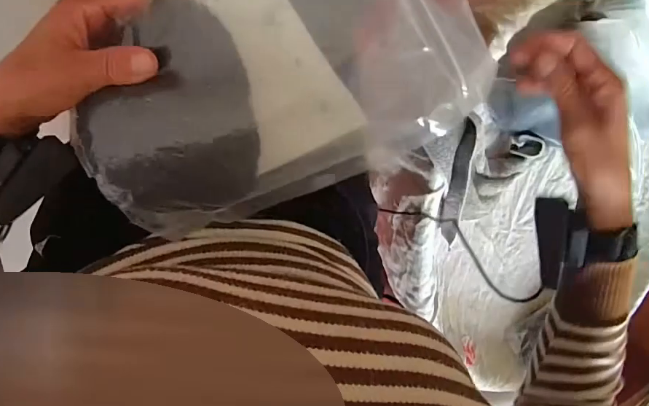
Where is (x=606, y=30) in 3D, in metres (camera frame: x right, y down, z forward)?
(0.371, -0.199, 0.457)

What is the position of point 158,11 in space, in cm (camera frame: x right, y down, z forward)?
(-9.6, -11.3, 23.3)

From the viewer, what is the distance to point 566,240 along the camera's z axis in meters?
0.311

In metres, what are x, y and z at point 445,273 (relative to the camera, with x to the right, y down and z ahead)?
(0.183, 0.107, 0.653)

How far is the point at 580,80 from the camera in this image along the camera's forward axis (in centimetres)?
27.8

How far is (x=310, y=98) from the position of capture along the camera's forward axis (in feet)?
0.847

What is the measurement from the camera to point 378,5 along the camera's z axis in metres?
0.215

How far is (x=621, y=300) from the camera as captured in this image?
301mm

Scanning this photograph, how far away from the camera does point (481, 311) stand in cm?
71.5

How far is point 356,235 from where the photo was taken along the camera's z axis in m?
0.421

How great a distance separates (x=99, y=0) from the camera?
0.235 m

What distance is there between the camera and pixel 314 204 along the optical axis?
0.403m

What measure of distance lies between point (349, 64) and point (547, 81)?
160 millimetres
